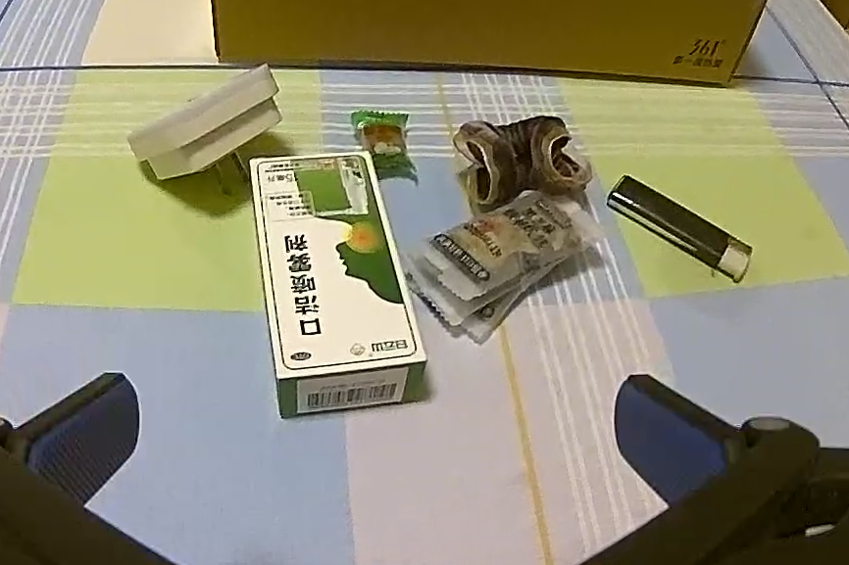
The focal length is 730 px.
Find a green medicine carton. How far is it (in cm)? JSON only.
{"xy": [341, 283], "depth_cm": 28.8}
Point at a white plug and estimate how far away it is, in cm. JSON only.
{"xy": [209, 131], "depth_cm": 32.1}
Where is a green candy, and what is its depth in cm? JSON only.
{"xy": [383, 141], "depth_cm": 37.4}
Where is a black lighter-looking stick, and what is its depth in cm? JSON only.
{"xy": [679, 226], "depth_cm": 35.6}
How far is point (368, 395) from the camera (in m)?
0.276
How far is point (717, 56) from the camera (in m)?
0.438
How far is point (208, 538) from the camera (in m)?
0.240
